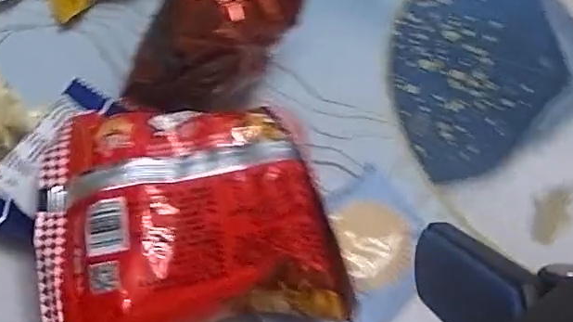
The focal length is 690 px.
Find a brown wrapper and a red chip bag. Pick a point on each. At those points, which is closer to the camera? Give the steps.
Brown wrapper: at (211, 36), depth: about 27.3 cm
Red chip bag: at (171, 225), depth: about 22.7 cm
Depths: 22.7 < 27.3
Closer: red chip bag
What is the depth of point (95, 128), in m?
0.256
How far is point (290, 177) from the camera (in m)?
0.233
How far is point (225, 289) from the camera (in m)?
0.211
